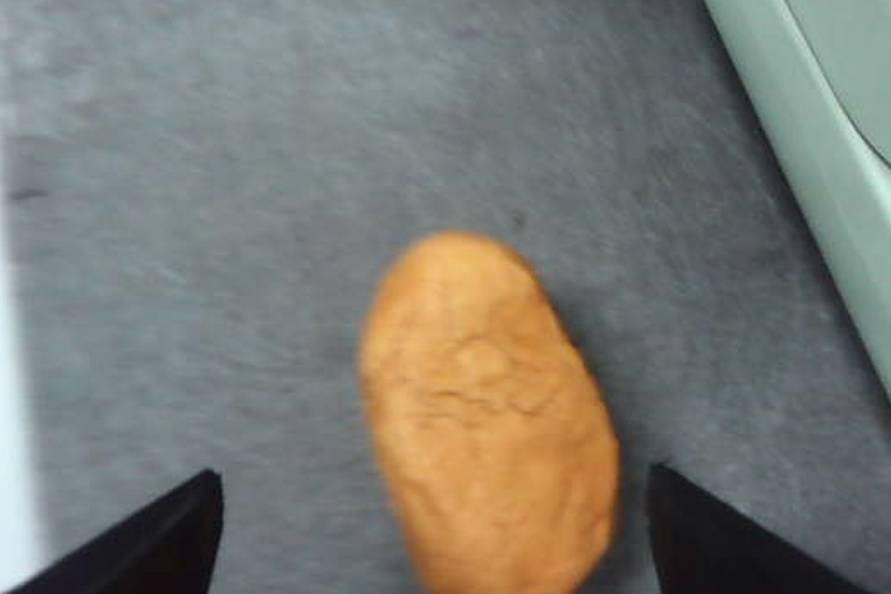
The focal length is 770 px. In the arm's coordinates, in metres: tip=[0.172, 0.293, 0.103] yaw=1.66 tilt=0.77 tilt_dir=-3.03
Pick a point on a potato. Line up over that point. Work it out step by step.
Potato: at (490, 427)
Spot straight below the gripper: (439, 523)
Error right in the picture ≈ 0.010 m
Error up in the picture ≈ 0.019 m
Picture right, in the arm's axes = (cos(yaw), sin(yaw)) = (cos(1.66), sin(1.66)) = (-0.089, 0.996)
Picture up, in the arm's axes = (-sin(yaw), cos(yaw)) = (-0.996, -0.089)
Move = error right × picture right + error up × picture up = 0.010 × (-0.089, 0.996) + 0.019 × (-0.996, -0.089) = (-0.020, 0.008) m
New position = tip + move = (0.172, 0.293) + (-0.020, 0.008) = (0.152, 0.301) m
Distance to move = √((-0.020)² + 0.008²) = 0.022 m
Already lined up (within 0.02 m)? 0.022 ≥ 0.02, so no
